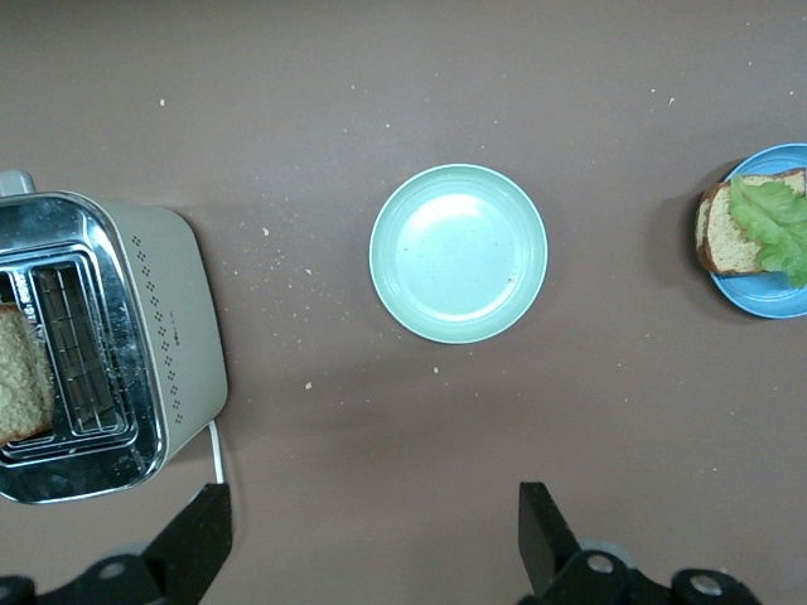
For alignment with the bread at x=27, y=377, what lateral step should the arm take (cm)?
left: 29.7
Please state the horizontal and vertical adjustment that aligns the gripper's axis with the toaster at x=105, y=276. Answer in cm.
left: 22.5 / up: 6.8
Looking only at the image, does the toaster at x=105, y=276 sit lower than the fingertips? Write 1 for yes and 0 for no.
0
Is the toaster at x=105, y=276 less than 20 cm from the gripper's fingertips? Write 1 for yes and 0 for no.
0
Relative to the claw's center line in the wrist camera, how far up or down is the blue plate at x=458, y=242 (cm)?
up: 10.2
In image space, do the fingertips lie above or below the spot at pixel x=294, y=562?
above
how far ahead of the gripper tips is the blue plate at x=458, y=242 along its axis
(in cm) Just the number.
40.8
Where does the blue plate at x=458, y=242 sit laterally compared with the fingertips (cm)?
right: 6.8
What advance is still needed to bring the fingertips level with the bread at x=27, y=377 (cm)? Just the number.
22.5
